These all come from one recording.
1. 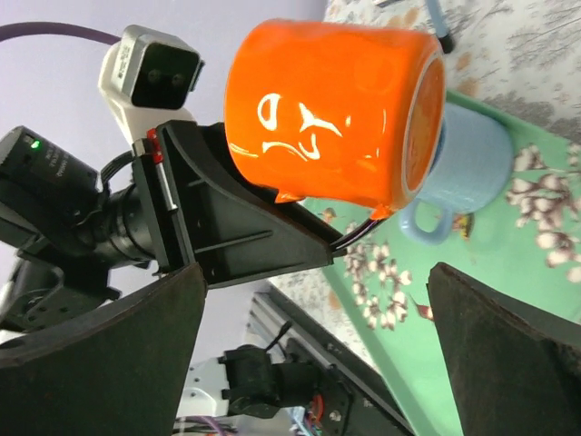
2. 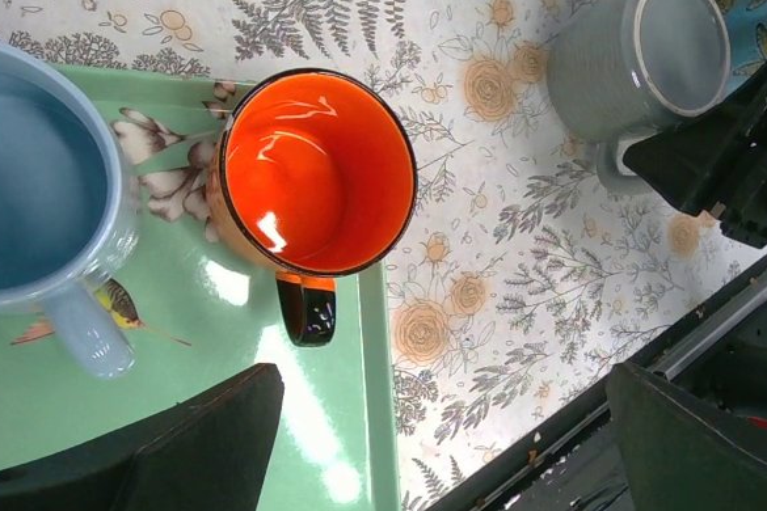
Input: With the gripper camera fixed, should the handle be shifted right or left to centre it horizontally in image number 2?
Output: Right
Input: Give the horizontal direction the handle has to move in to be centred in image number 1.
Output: Left
